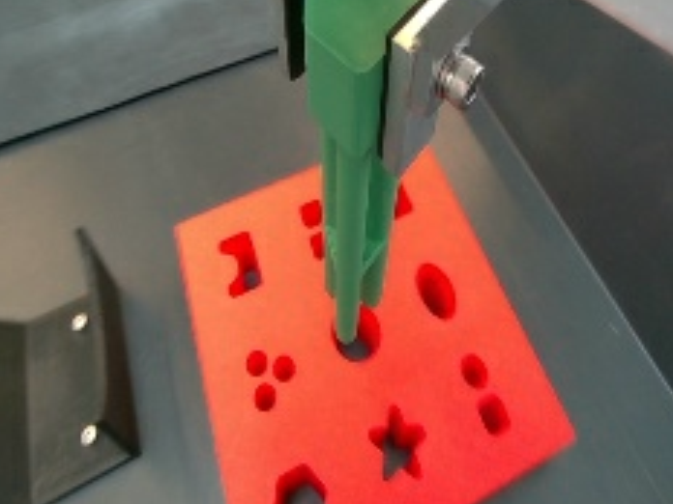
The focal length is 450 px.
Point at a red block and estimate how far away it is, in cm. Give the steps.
Pixel: (451, 378)
Endpoints: (212, 420), (502, 296)
Span in pixels = √((502 - 212)² + (420 - 296)²) = 315 px
True span ≈ 22.7 cm
Depth = focal length · true span / span in pixels = 450 · 22.7 / 315 = 32.4 cm
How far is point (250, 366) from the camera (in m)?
0.335
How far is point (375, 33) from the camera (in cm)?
11.9
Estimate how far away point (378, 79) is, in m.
0.118
